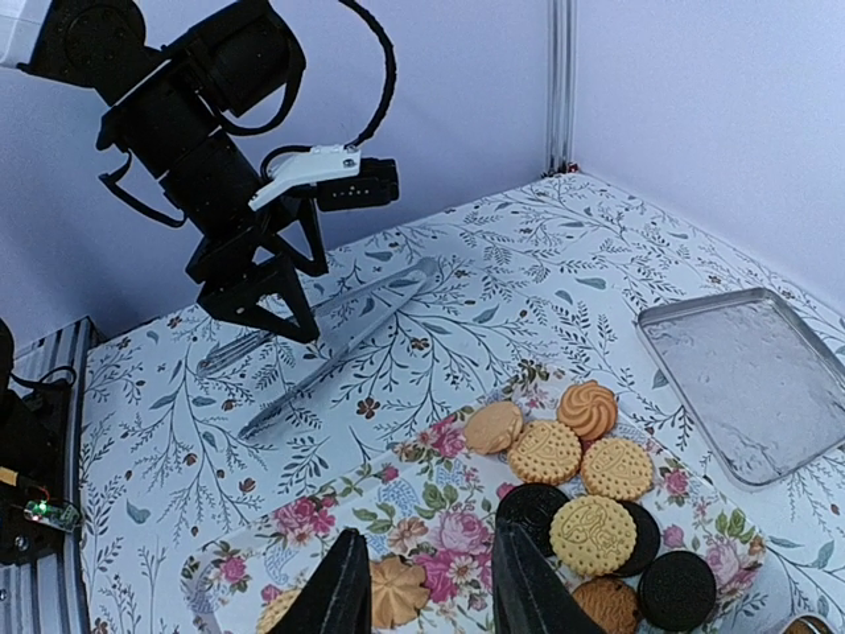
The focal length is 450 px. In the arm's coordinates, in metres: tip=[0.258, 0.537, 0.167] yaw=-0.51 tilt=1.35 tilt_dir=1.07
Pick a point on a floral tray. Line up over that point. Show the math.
Floral tray: pixel (424, 502)
Going straight down, the gripper lands: below the picture
Offset right in the picture ≈ -0.014 m
Offset up in the picture ≈ 0.092 m
Picture right, in the arm's axes = (cos(yaw), sin(yaw)) = (cos(-0.51), sin(-0.51)) = (0.873, -0.488)
Picture up, in the arm's axes = (-sin(yaw), cos(yaw)) = (0.488, 0.873)
Move = offset right × picture right + offset up × picture up = -0.014 × (0.873, -0.488) + 0.092 × (0.488, 0.873) = (0.033, 0.087) m
Target = tip + move = (0.258, 0.537) + (0.033, 0.087) = (0.291, 0.624) m
Length of the move = √(0.033² + 0.087²) = 0.093 m
Lined up to begin with (within 0.02 m)? 0.093 ≥ 0.02, so no
